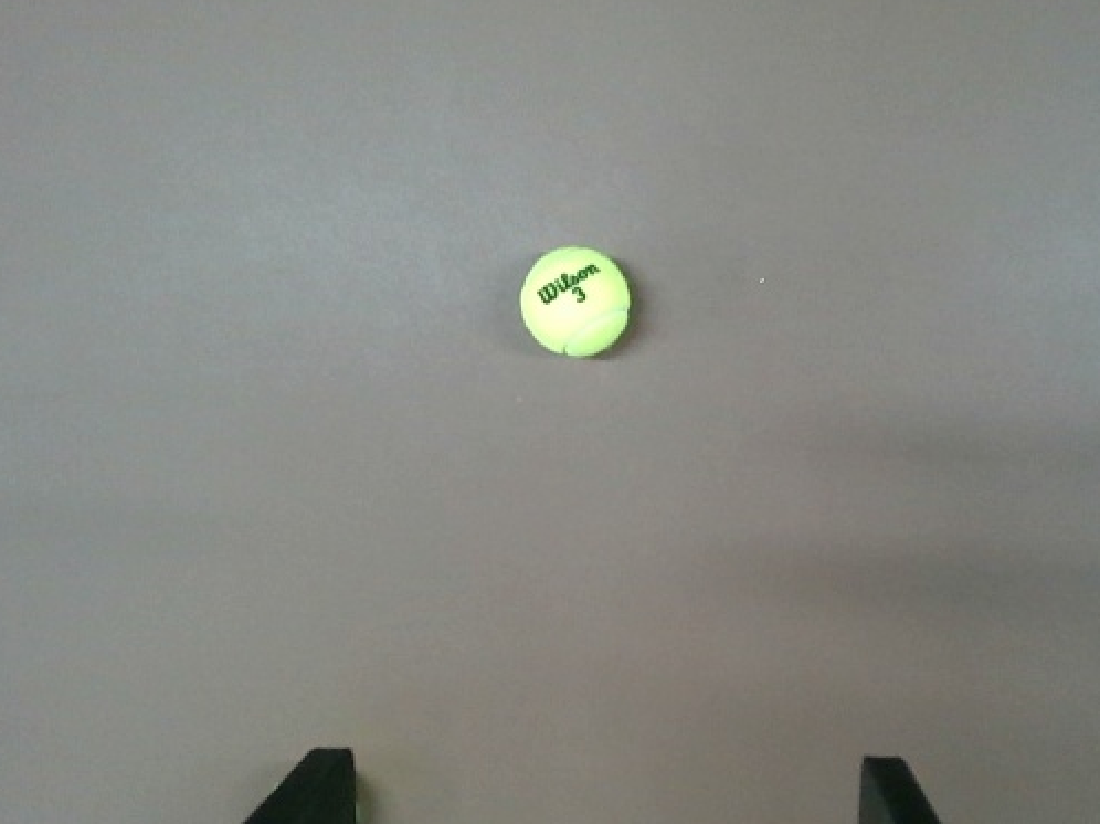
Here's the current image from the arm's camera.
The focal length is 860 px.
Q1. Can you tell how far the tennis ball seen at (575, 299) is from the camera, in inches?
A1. 20.5 inches

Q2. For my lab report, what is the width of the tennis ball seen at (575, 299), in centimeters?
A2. 6.7 centimeters

